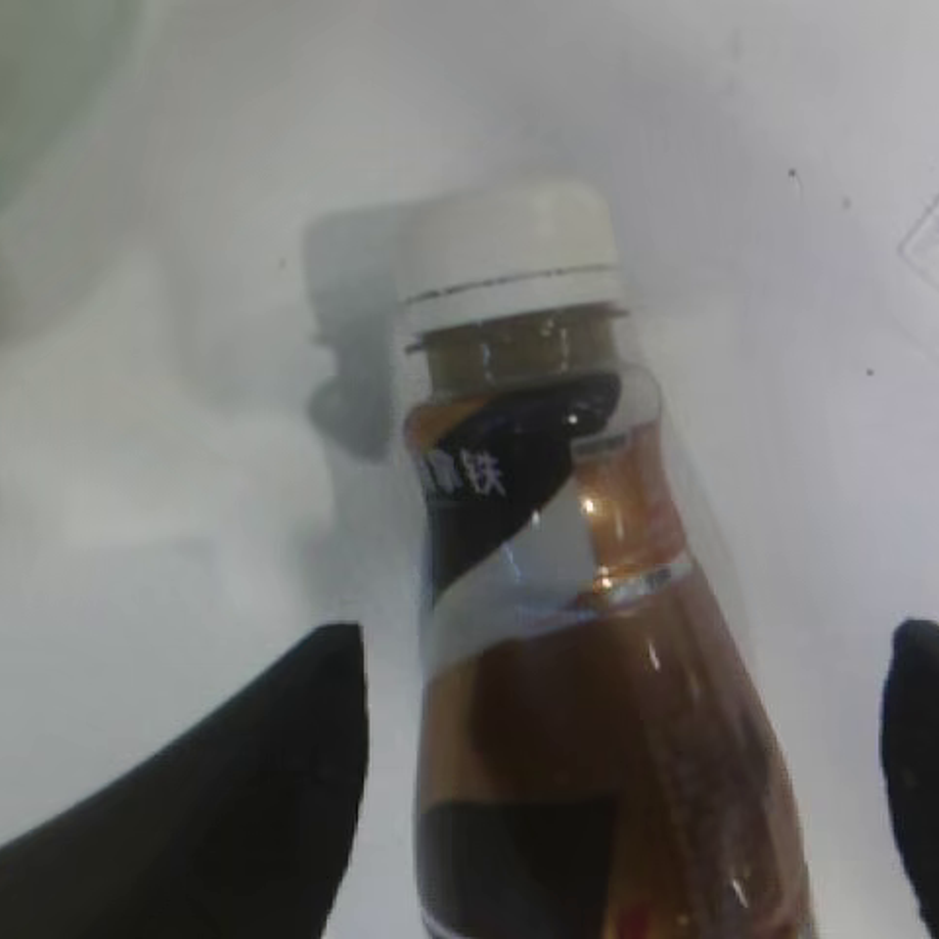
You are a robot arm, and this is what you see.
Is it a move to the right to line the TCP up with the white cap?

No

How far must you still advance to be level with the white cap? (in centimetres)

2.7

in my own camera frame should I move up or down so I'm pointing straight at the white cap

up

